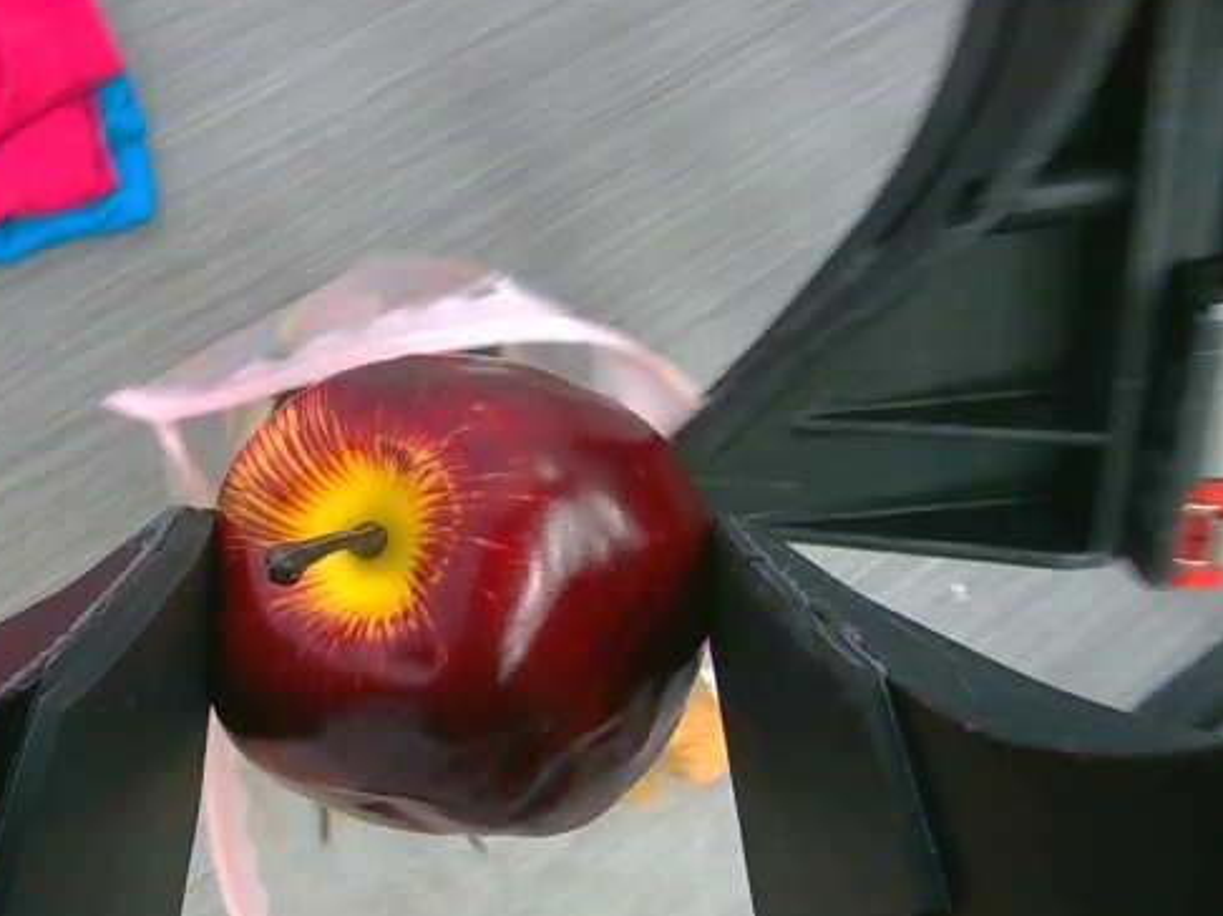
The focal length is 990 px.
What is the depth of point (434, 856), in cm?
43.6
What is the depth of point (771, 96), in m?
0.53
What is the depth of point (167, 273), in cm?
47.0
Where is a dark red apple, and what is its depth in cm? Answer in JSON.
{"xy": [464, 630], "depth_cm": 11.3}
